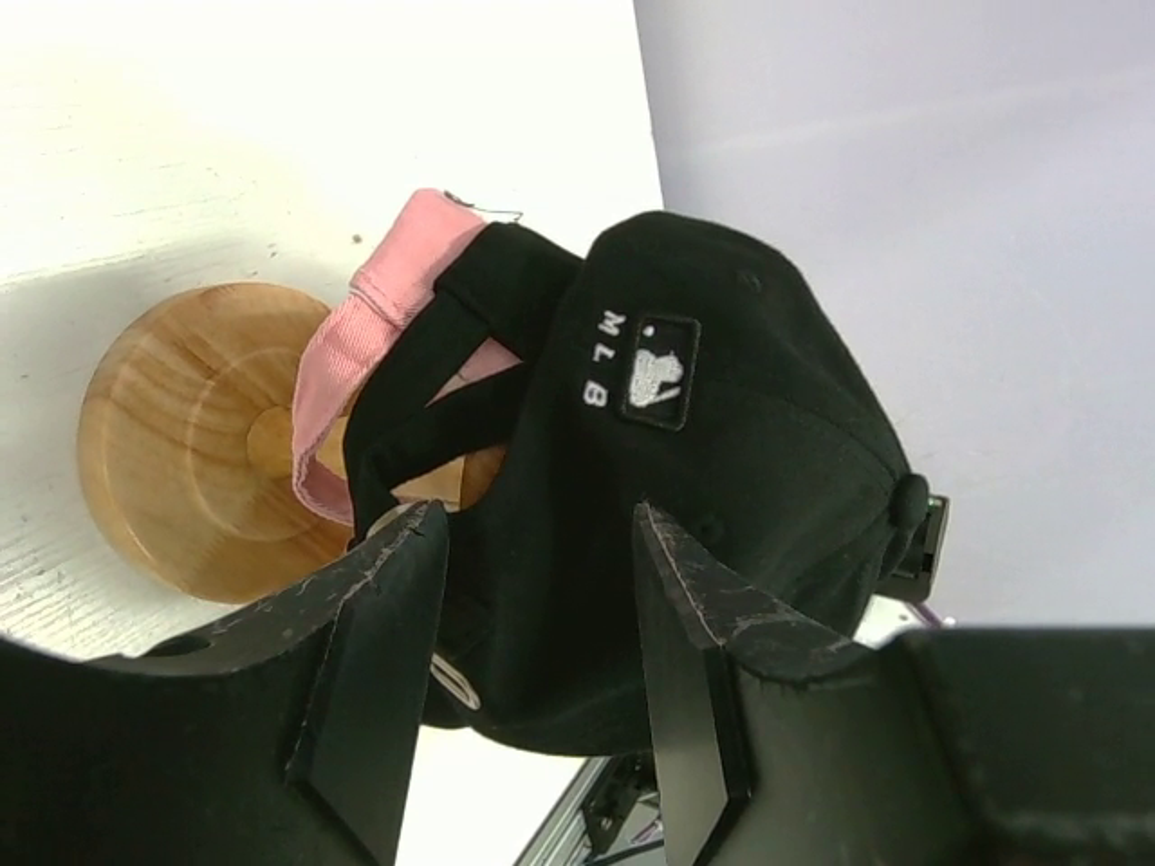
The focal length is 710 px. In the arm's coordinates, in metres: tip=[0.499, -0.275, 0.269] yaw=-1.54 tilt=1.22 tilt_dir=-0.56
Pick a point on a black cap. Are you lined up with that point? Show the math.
Black cap: at (688, 383)
Going straight down, the gripper lands at: (52, 484)
Gap right in the picture ≈ 0.040 m
Gap up in the picture ≈ 0.031 m
Picture right, in the arm's axes = (cos(yaw), sin(yaw)) = (cos(-1.54), sin(-1.54)) = (0.031, -1.000)
Picture up, in the arm's axes = (-sin(yaw), cos(yaw)) = (1.000, 0.031)
Move = gap right × picture right + gap up × picture up = 0.040 × (0.031, -1.000) + 0.031 × (1.000, 0.031) = (0.032, -0.039) m
Goal = tip + move = (0.499, -0.275) + (0.032, -0.039) = (0.531, -0.314) m
Distance to move = √(0.032² + (-0.039)²) = 0.050 m
Lined up (within 0.02 m)? 0.050 ≥ 0.02, so no
